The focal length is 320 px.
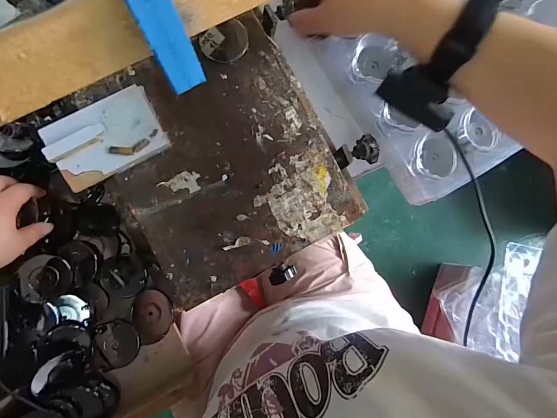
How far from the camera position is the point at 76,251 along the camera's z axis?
1.251 ft

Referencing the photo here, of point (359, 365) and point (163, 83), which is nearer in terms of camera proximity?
point (359, 365)

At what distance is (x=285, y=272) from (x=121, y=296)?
0.211 metres

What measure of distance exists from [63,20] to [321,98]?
39.3cm

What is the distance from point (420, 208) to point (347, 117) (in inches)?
32.17

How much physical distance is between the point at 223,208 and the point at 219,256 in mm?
55

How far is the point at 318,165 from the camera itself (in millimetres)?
379

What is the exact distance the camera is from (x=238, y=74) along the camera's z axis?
0.374 metres

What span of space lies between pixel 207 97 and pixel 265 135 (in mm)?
83

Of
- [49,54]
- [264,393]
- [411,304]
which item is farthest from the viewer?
[411,304]

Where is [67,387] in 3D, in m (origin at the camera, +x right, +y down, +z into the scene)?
(-0.248, 0.210, 0.364)

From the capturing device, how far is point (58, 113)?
14.23 inches

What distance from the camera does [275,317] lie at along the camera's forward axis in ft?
1.444

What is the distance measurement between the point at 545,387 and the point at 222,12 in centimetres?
23.6

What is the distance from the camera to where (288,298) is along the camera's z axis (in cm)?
47.8

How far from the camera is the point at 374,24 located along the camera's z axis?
0.954 ft

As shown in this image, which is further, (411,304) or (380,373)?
(411,304)

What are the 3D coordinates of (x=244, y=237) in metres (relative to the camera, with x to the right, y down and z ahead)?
(-0.040, 0.033, 0.366)

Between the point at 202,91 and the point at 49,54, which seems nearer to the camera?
the point at 49,54

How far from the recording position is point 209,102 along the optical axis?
368 millimetres

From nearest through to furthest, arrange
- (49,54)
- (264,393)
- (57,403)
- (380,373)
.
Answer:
(49,54)
(380,373)
(264,393)
(57,403)

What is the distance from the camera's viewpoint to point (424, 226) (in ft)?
3.783

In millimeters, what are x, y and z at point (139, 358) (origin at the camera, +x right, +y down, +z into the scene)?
(-175, 187, 394)
